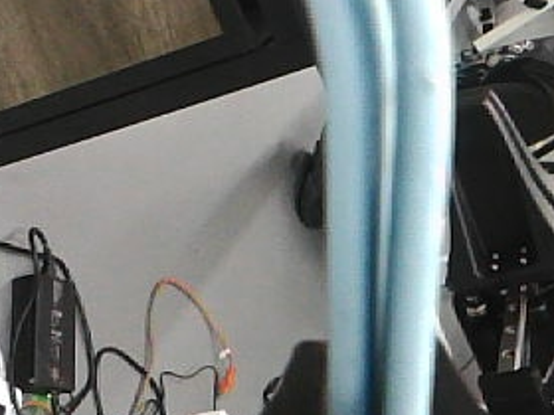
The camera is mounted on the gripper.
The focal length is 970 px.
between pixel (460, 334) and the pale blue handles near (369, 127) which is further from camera Pixel (460, 334)
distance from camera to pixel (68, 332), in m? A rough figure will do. 1.59 m
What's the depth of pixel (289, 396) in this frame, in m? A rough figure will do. 0.11 m
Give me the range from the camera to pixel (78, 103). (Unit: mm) 1326 mm
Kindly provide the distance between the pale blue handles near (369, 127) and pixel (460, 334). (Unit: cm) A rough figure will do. 36 cm
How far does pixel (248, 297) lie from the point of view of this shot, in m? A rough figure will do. 2.26 m
